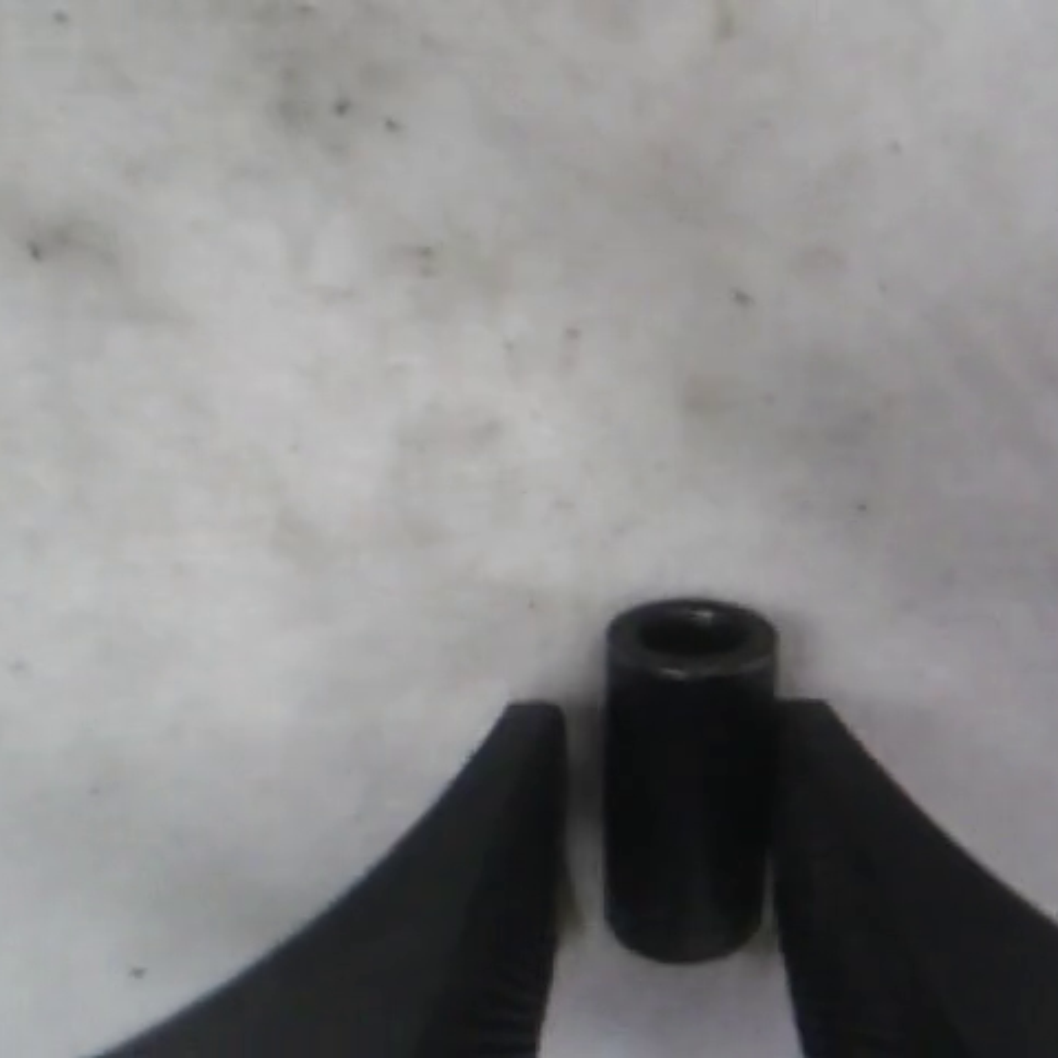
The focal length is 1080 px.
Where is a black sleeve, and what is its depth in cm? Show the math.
Position in the image: (691, 794)
Endpoints: (681, 962), (696, 601)
Span in the image = √((696 − 681)² + (962 − 601)²) = 361 px
Physical span ≈ 3.8 cm
Distance = focal length × physical span ÷ span in the image = 1080 × 3.8 ÷ 361 = 11.4 cm
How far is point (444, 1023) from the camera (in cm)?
6.3
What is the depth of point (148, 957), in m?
0.13
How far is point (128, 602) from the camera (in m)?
0.11
